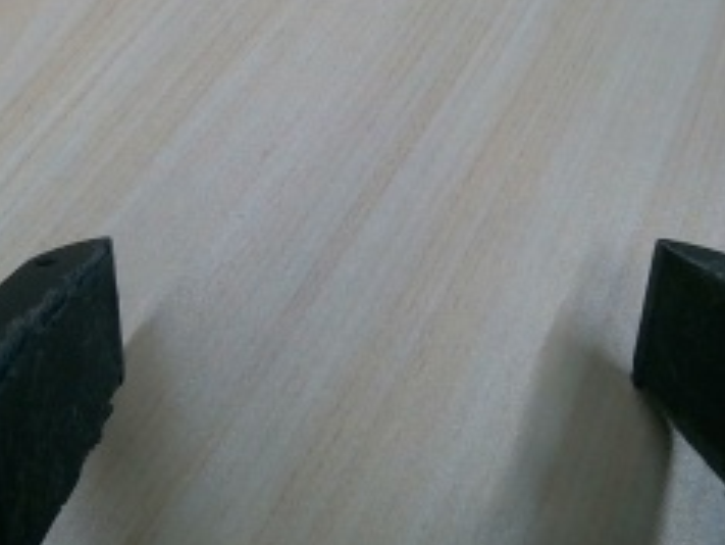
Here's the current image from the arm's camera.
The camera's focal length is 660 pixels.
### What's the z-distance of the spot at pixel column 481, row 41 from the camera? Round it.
Approximately 0.13 meters.

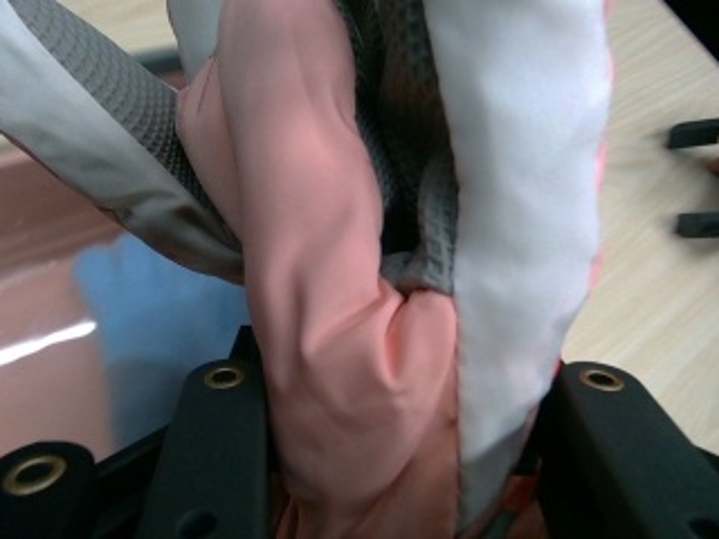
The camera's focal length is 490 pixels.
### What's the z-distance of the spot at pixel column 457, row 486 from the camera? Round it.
Approximately 0.07 meters.

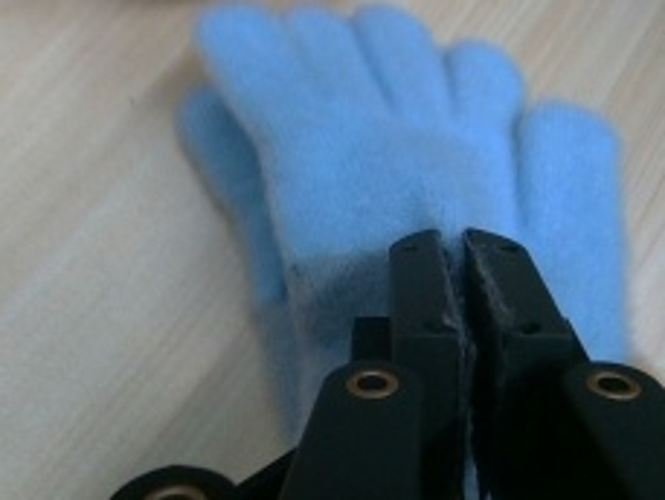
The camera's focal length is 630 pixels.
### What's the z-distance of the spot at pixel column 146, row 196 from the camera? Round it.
Approximately 0.14 meters.

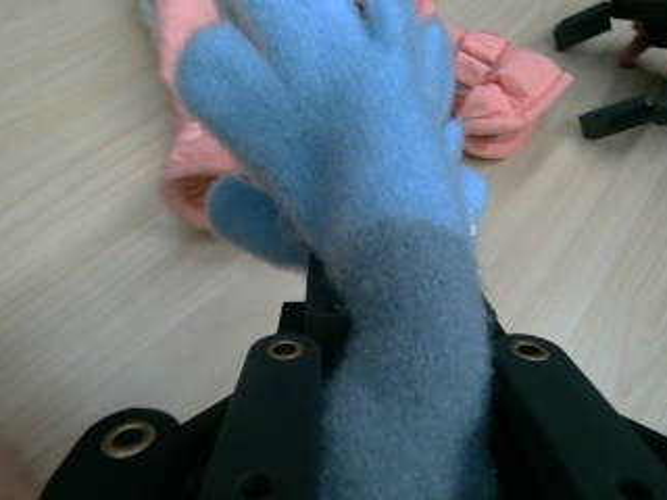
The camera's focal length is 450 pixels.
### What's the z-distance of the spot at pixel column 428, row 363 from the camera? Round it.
Approximately 0.07 meters.

